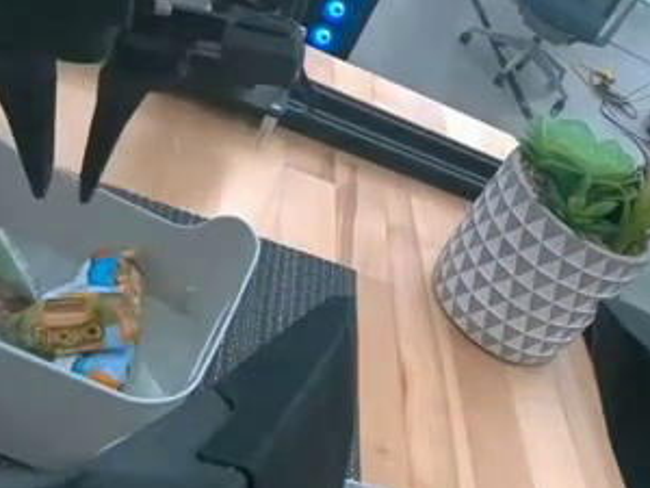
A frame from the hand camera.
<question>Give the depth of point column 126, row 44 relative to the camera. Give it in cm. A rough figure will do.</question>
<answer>Approx. 29cm</answer>
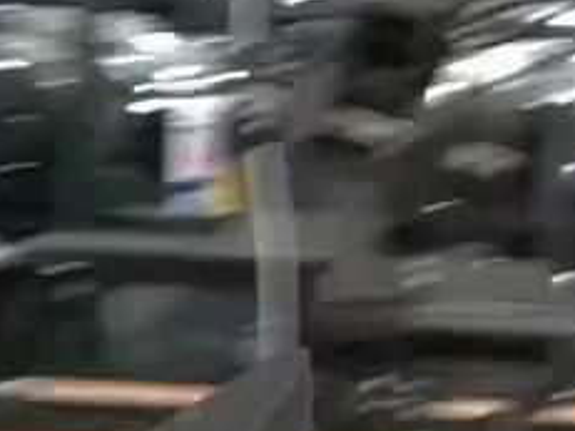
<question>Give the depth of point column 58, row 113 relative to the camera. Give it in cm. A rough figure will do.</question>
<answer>Approx. 273cm</answer>
